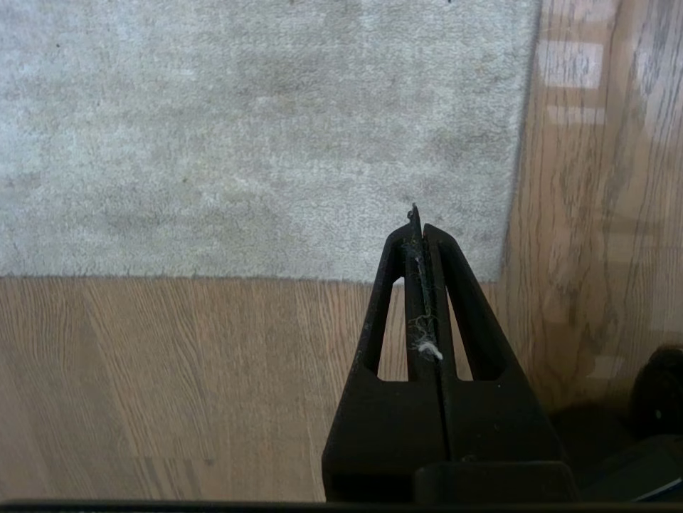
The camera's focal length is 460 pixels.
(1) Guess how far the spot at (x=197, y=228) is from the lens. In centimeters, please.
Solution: 50.6
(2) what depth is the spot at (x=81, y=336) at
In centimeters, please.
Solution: 60.5
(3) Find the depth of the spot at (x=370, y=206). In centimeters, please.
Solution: 46.7
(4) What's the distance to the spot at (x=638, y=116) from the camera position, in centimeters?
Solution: 41.8
